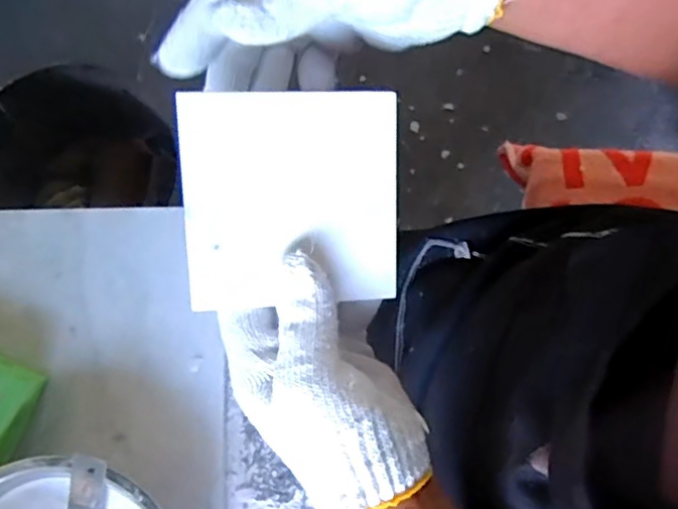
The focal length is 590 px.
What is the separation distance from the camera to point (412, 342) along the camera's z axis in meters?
0.440

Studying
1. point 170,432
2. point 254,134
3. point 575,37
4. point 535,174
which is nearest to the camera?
point 254,134

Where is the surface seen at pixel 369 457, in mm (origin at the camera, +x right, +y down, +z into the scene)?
(14, 90, 260)

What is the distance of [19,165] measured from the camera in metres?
0.911

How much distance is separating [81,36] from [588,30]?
1140 mm

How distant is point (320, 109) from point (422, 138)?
1.033 meters

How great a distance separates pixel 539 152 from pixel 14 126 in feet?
2.439

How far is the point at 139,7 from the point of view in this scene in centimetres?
122.2

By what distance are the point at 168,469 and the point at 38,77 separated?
71.1 centimetres

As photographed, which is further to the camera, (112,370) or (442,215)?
(442,215)

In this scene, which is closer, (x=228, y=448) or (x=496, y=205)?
(x=228, y=448)

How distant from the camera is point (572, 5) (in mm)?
289

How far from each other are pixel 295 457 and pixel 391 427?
4.7 centimetres

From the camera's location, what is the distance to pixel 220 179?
0.886 feet

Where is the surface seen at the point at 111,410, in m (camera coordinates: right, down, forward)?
(-0.139, 0.095, 0.360)

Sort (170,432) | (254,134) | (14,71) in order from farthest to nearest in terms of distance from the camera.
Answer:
1. (14,71)
2. (170,432)
3. (254,134)

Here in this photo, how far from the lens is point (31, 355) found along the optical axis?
0.363 metres

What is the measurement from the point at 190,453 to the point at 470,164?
3.385 feet

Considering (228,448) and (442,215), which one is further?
(442,215)

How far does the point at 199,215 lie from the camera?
271 millimetres

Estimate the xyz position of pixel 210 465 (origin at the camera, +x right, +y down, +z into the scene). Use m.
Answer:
(-0.079, 0.129, 0.360)

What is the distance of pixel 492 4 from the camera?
0.281 m

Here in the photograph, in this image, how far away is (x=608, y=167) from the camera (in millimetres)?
563
